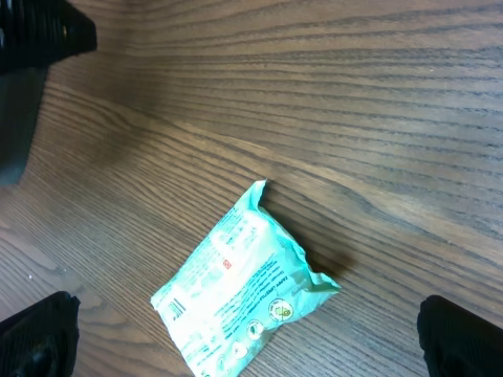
### From the wrist camera view, how far is the green packet from the fingertips?
9 cm

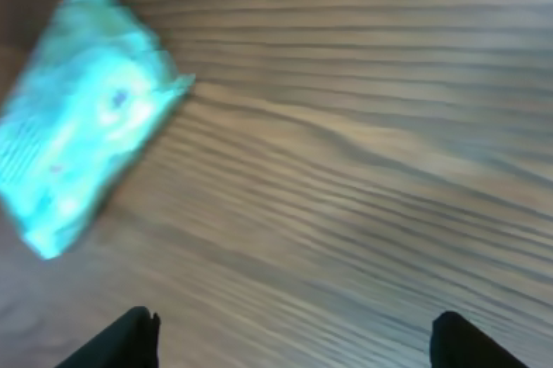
### From the wrist camera view, how far is the soft green packet from the fingertips?
17 cm

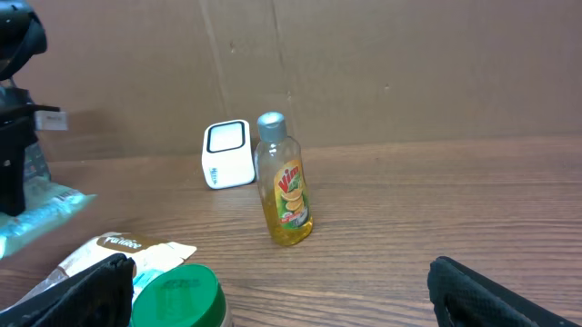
### From the wrist camera view, how far is the teal packet from the fingertips?
38 cm

